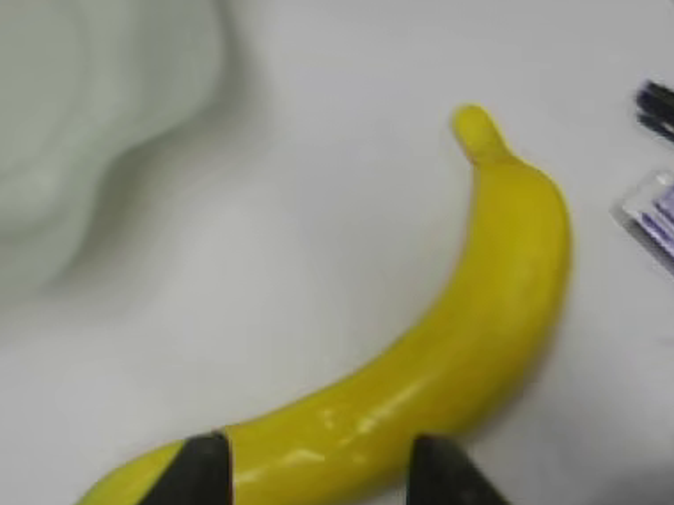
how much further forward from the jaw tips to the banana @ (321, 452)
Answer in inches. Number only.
4.4
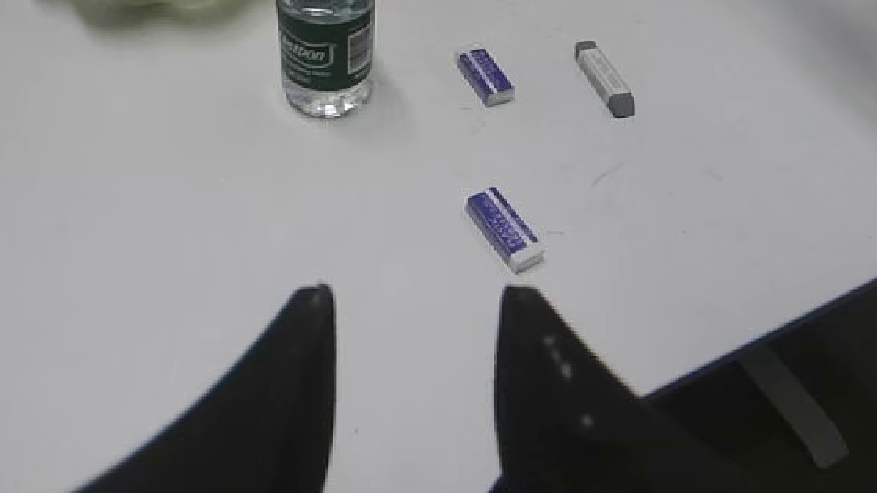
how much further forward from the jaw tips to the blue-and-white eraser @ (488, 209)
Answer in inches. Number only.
11.3
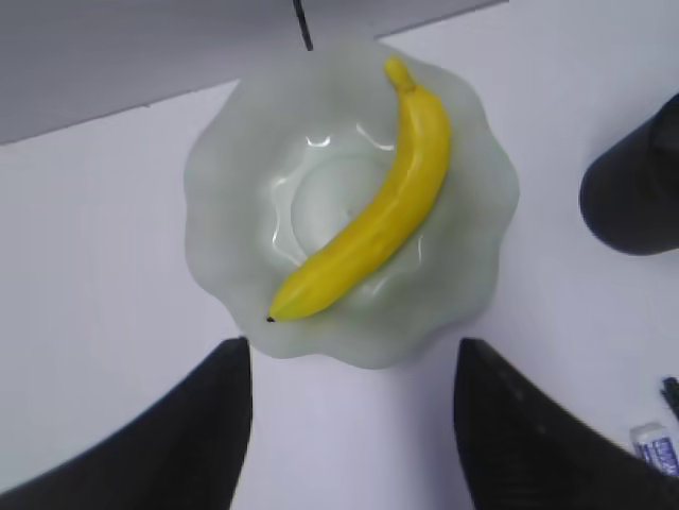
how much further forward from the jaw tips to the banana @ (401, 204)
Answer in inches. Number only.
8.8
